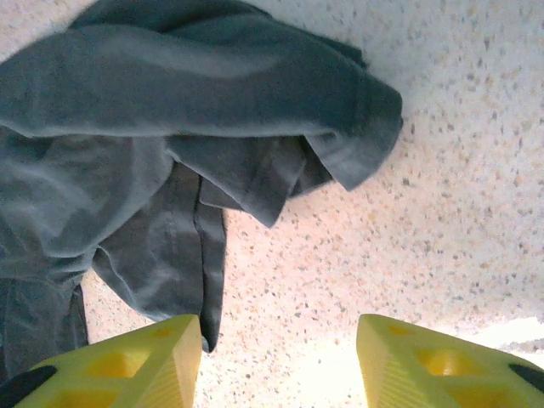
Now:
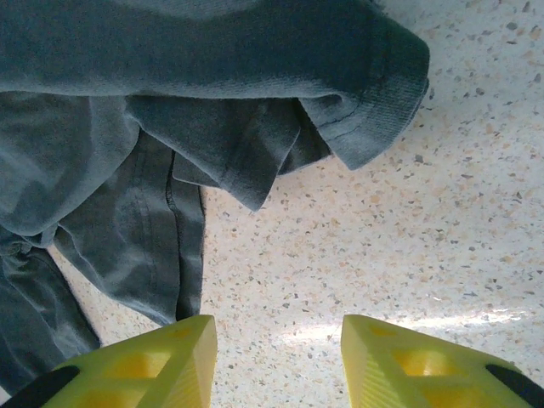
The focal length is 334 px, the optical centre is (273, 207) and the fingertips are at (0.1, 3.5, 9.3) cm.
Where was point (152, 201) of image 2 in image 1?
[181, 223]
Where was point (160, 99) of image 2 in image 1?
[193, 138]
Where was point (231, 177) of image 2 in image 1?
[251, 198]
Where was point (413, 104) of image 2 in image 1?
[391, 137]
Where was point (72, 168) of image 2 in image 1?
[115, 196]
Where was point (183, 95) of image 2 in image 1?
[213, 134]
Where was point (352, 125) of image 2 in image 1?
[345, 155]
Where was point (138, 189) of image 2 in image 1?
[170, 212]
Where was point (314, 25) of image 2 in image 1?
[314, 82]
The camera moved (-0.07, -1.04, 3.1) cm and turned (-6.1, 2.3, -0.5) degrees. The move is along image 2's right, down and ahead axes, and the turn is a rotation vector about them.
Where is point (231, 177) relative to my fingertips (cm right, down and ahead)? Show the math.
Same point in image 1: (251, 198)
Lens distortion: small
With the camera's turn undone = (251, 198) rotated by (6.1, -2.3, 0.5) degrees = (237, 162)
Shift in y = 162 - 177 = -15 px
Pixels from centre = 162 - 207 = -45 px
Depth = (focal length · move down - pixels from centre · move ahead) / shift = (334 · (-1.04) - (-45) · 3.1) / (-15) = (-347.36 - (-139.5)) / (-15) = -207.86 / (-15) = 13.9 cm
Right of the camera = (x - centre x) · depth / focal length = (231 - 273) · 13.9 / 334 = -1.7 cm
Down from the camera = (y - centre y) · depth / focal length = (177 - 207) · 13.9 / 334 = -1.2 cm
From the fingertips = (right, down, depth) - fingertips = (-1.7, -1.2, 13.9) - (0.1, 3.5, 9.3) = (-1.8, -4.7, 4.6) cm
Would closing now pinch that exact spot? no
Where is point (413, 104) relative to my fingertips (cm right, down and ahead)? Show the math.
Same point in image 1: (391, 137)
Lens distortion: small
With the camera's turn undone = (391, 137) rotated by (6.1, -2.3, 0.5) degrees = (380, 101)
Shift in x = 380 - 413 = -33 px
Pixels from centre = 380 - 273 = 107 px
Depth = (focal length · move right - pixels from centre · move ahead) / shift = (334 · (-0.07) - 107 · 3.1) / (-33) = (-23.38 - 331.7) / (-33) = -355.08 / (-33) = 10.8 cm
Right of the camera = (x - centre x) · depth / focal length = (413 - 273) · 10.8 / 334 = 4.5 cm
Down from the camera = (y - centre y) · depth / focal length = (104 - 207) · 10.8 / 334 = -3.3 cm
From the fingertips = (right, down, depth) - fingertips = (4.5, -3.3, 10.8) - (0.1, 3.5, 9.3) = (4.4, -6.8, 1.5) cm
Would closing now pinch that exact spot? no
